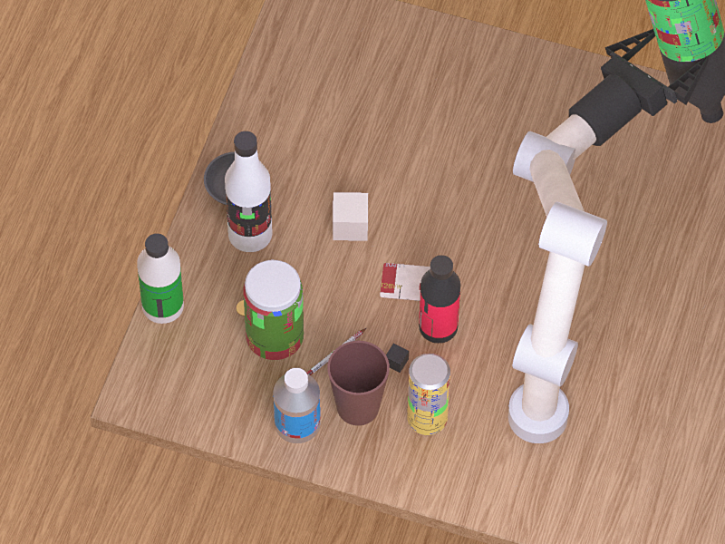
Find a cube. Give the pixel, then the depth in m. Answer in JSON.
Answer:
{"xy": [397, 357], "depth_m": 3.975}

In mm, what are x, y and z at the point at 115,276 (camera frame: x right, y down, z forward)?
(-409, 7, 4981)

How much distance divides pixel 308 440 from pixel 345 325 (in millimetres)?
181

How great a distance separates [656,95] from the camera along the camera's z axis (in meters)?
3.898

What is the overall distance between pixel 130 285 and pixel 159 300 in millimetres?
1004

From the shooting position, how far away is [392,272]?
4.069m

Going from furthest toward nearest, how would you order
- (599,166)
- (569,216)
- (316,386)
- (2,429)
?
1. (2,429)
2. (599,166)
3. (316,386)
4. (569,216)

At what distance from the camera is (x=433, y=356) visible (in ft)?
12.632

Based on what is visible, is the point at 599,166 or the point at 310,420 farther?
the point at 599,166

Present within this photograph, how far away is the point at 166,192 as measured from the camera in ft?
16.615

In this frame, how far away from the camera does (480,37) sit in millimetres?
4268

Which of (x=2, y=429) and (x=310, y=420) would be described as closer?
(x=310, y=420)

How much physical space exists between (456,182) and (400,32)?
0.866ft

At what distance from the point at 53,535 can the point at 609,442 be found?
1154mm

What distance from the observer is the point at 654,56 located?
521.1 centimetres

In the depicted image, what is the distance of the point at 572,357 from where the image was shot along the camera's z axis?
380.9 cm

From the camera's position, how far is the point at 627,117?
3.906 m

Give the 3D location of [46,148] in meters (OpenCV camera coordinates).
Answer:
(-0.537, -0.210, 5.108)
